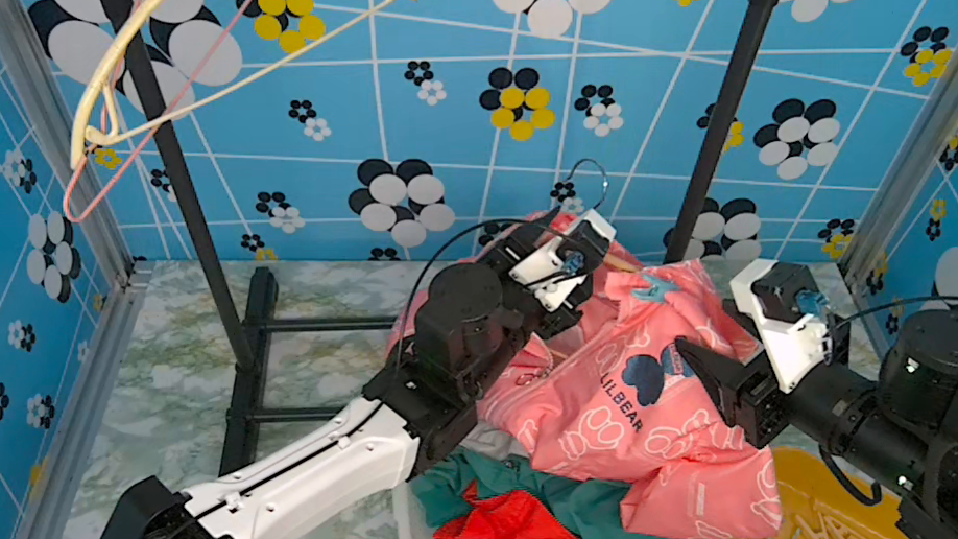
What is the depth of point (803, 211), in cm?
119.2
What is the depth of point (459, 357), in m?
0.603
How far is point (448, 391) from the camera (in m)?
0.632
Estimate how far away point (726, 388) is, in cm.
56.5
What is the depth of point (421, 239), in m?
1.240
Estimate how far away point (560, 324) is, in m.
0.696
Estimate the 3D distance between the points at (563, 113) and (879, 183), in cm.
49.5
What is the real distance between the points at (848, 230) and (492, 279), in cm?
88.3
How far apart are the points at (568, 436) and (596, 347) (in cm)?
8.9
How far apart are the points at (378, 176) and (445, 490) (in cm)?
49.6
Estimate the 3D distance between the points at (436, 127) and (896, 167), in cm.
66.6
